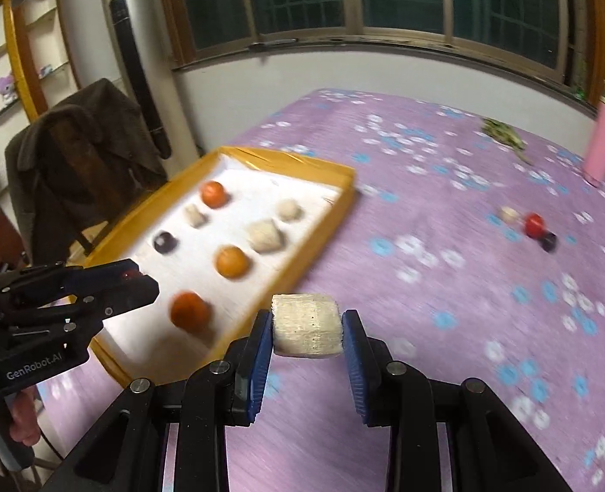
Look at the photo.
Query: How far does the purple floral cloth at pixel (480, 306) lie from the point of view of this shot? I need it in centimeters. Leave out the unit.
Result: 20
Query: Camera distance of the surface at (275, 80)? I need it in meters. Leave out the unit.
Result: 1.33
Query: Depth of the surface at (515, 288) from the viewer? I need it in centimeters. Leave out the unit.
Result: 20
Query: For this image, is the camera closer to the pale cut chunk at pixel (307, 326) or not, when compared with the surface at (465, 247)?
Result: yep
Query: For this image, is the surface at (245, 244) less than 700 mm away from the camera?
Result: yep
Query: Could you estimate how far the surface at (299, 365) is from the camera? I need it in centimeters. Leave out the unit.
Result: 19
